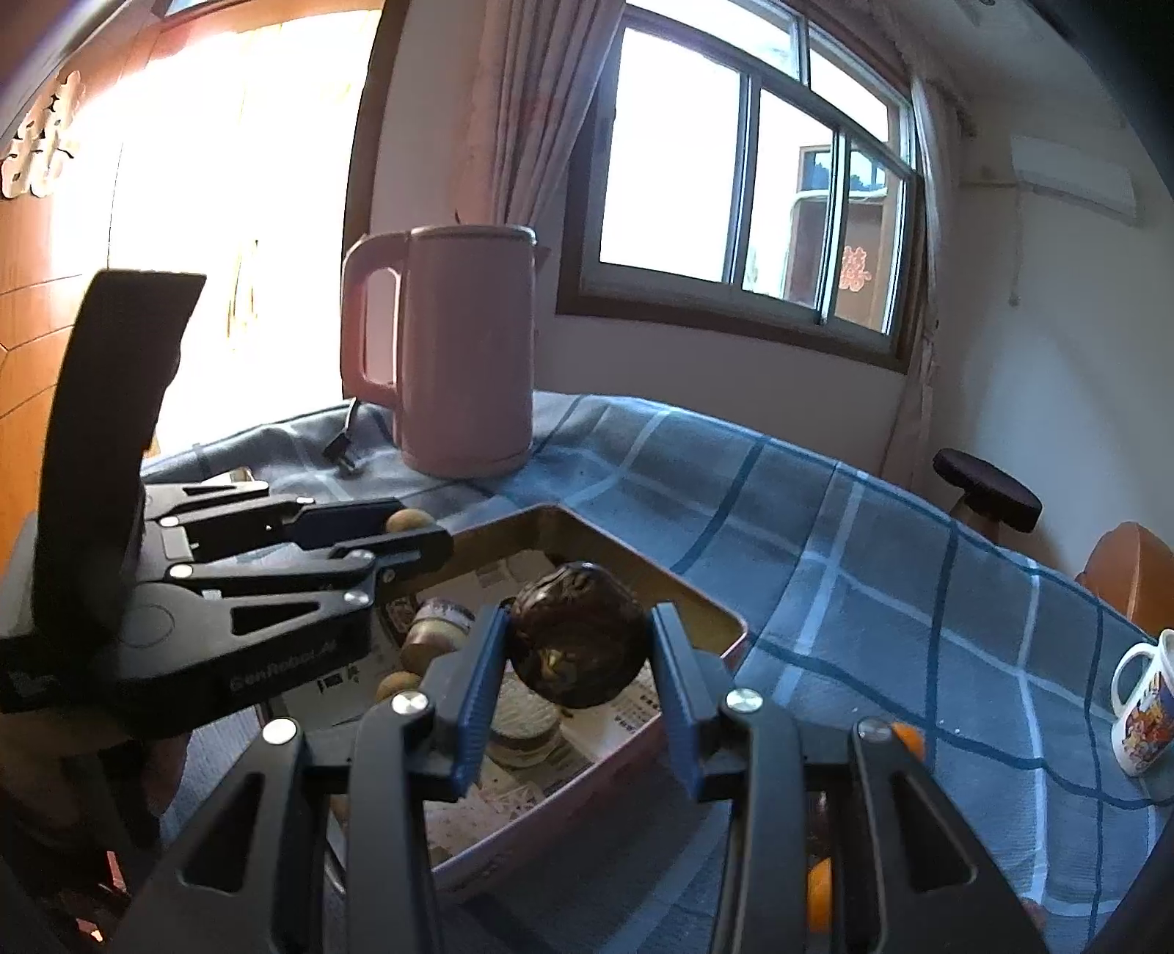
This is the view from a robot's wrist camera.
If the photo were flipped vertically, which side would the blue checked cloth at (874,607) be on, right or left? right
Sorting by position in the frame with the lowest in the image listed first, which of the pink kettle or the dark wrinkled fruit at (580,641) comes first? the dark wrinkled fruit
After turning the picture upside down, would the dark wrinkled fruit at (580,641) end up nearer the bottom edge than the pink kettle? no
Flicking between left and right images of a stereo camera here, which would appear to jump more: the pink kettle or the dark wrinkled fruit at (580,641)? the dark wrinkled fruit
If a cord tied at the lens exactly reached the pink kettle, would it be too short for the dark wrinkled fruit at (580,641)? no
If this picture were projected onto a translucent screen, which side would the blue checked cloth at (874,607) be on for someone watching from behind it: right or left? left
